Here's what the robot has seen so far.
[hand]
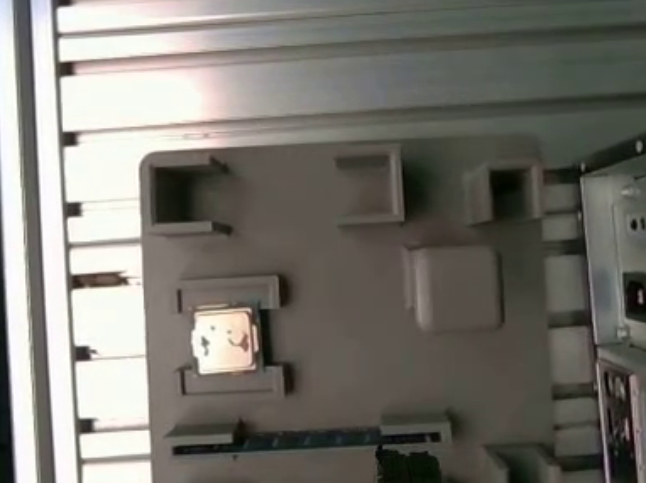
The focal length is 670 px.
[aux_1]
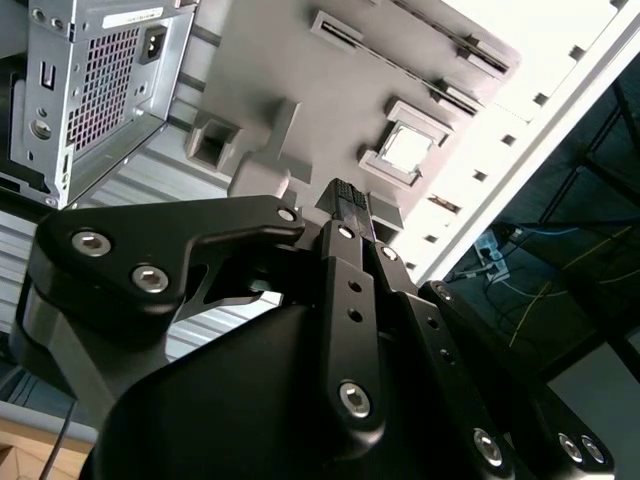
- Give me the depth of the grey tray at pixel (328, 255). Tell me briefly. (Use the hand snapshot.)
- The grey tray at pixel (328, 255) lies at roughly 36.5 centimeters from the camera.
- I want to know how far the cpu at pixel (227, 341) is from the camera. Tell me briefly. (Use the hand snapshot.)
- Measured from the camera, the cpu at pixel (227, 341) is 35.4 centimeters away.
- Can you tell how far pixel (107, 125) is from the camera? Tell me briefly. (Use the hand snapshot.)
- Relative to the camera, pixel (107, 125) sits at a depth of 37.9 centimeters.
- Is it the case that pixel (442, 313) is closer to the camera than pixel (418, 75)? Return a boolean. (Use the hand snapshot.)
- True
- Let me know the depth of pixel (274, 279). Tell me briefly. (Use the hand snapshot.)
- Pixel (274, 279) is at a depth of 35.4 centimeters.
